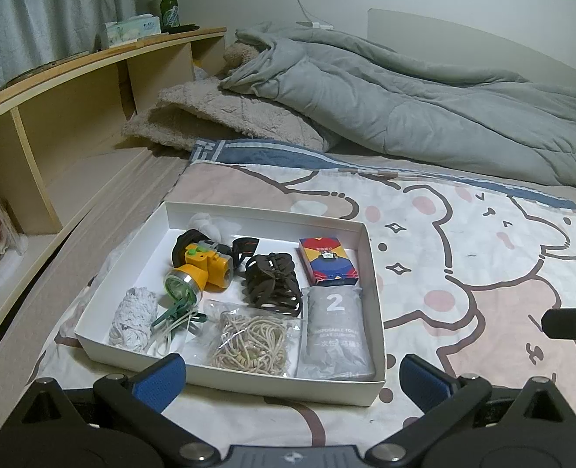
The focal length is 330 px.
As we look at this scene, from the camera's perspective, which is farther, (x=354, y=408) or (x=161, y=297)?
(x=161, y=297)

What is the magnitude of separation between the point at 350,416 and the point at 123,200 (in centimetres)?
58.3

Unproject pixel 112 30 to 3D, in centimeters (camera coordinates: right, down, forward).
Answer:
(-51.8, -63.5, 73.4)

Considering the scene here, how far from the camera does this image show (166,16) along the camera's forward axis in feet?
3.33

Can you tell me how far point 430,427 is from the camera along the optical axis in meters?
0.06

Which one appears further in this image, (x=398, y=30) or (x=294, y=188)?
(x=398, y=30)

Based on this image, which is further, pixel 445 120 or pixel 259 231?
pixel 445 120

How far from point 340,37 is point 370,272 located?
85.1 centimetres

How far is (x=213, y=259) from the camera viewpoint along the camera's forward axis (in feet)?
1.27

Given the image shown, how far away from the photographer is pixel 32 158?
0.41 meters

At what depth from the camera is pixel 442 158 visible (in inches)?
30.11

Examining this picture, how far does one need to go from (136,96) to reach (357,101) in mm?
785

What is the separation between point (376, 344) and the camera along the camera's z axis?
0.32 meters

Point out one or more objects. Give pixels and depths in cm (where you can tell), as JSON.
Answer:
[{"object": "shallow white box", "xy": [374, 392], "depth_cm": 27.1}, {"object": "colourful card pack", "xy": [326, 262], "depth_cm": 44.4}, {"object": "bear-print bedspread", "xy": [467, 268], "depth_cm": 45.6}, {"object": "yellow headlamp", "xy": [201, 270], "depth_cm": 38.2}, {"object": "bagged tan cord", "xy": [249, 346]}]

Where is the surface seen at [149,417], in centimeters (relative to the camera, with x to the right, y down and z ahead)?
(-3.5, 4.4, 6.6)

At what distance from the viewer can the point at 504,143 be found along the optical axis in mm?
733

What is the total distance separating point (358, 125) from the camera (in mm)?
760

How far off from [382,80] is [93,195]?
802 mm
